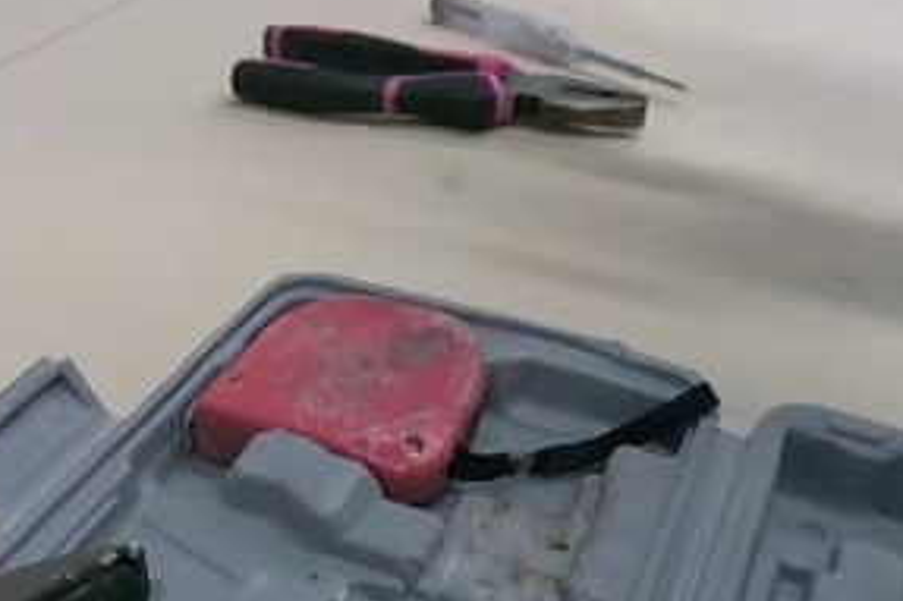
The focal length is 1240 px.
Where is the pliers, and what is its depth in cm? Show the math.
Pixel: (319, 70)
Opposite edges: (238, 63), (645, 105)
Size in pixels = sqrt((645 - 238)**2 + (105 - 63)**2) = 409 px
Actual size ~ 15.1 cm
Depth = focal length * actual size / size in pixels = 1240 * 15.1 / 409 = 45.8 cm
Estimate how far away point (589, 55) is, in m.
0.516
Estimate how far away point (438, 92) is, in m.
0.451
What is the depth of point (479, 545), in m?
0.267
